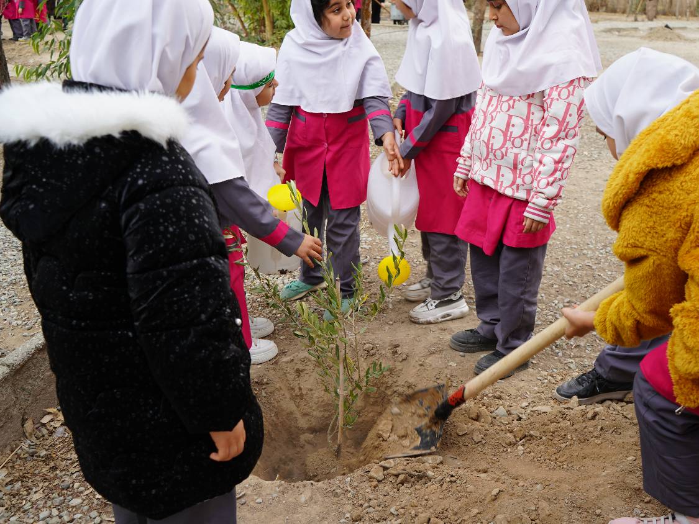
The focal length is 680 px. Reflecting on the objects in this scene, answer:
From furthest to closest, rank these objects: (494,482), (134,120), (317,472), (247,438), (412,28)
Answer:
1. (412,28)
2. (317,472)
3. (494,482)
4. (247,438)
5. (134,120)

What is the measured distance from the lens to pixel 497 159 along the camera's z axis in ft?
9.76

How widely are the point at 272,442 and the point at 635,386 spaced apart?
5.81 ft

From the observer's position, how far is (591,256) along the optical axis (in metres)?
4.57

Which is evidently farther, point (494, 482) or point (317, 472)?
point (317, 472)

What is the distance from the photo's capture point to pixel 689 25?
61.1 feet

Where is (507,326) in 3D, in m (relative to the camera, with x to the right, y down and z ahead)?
(0.74, 0.30, 3.15)

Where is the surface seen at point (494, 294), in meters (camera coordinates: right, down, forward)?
(0.71, 0.16, 3.31)

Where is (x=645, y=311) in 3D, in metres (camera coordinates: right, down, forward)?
(0.75, 0.13, 1.68)

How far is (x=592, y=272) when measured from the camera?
4362 millimetres

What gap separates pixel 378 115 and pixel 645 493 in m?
2.21

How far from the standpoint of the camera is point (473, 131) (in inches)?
122

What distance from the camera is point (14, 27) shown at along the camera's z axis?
13451 millimetres

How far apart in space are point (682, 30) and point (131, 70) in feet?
61.7

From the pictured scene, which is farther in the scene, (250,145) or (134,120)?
(250,145)

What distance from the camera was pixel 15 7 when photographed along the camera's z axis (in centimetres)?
1278

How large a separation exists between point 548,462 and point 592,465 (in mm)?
173

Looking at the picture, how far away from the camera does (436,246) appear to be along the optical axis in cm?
369

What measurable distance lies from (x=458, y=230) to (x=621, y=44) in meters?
12.8

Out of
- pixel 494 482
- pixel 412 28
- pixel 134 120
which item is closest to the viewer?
pixel 134 120

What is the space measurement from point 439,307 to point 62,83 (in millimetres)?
2586

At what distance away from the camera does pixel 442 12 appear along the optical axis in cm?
336
